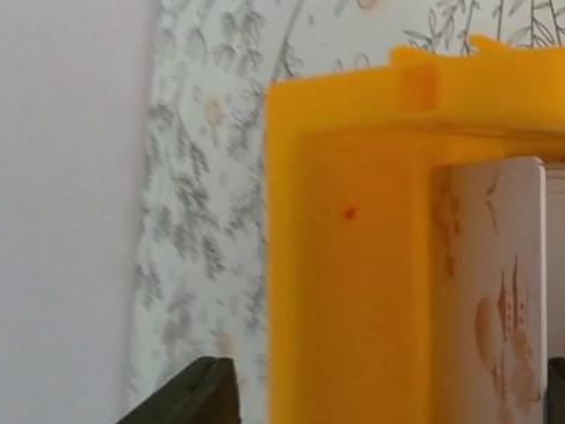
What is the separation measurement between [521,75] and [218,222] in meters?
0.190

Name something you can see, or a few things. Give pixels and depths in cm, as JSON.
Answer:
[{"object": "bin wall", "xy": [345, 315], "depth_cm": 11.5}]

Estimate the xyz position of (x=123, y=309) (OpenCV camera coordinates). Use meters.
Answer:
(-0.075, 0.047, 0.310)

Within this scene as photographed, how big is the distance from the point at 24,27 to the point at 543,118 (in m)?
0.229

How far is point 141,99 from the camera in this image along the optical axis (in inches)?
11.37

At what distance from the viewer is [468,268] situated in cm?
11.2

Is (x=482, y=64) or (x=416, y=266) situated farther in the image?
(x=416, y=266)

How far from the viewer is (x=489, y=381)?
0.106 m

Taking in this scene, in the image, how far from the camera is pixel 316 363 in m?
0.113

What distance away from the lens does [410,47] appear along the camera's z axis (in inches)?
7.00

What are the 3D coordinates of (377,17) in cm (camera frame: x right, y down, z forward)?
(3.1, -6.2, 18.7)

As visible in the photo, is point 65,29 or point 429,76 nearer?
point 429,76

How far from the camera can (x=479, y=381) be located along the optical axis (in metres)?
0.109

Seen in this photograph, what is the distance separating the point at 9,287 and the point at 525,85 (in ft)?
0.813

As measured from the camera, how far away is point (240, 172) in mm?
242

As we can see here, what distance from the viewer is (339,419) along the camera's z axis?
0.117m

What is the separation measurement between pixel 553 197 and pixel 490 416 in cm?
4.2

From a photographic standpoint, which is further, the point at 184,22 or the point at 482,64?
the point at 184,22
